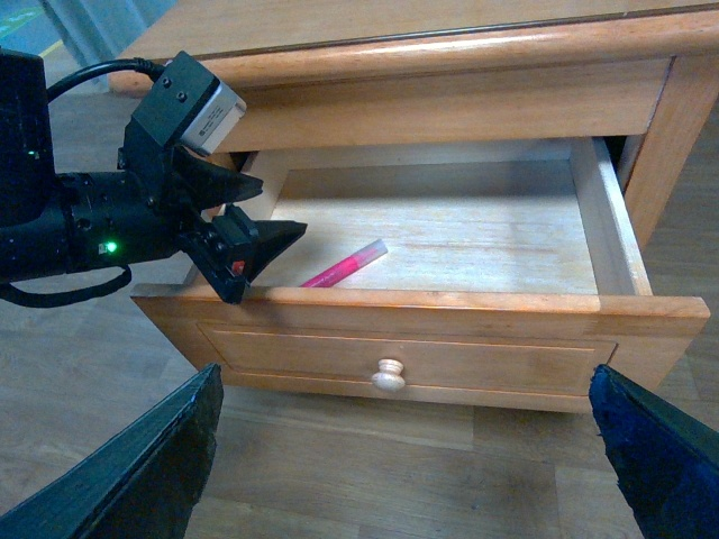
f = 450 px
The lateral offset of the drawer located at (x=525, y=219) from the gripper fingertips is 15.5 centimetres to the right.
The separation between the fingertips and the round knob measures 23.2 centimetres.
Seen from the camera, the drawer located at (x=525, y=219) lies at a depth of 44.3 centimetres.
The image puts the pink marker at a depth of 44.8 centimetres.
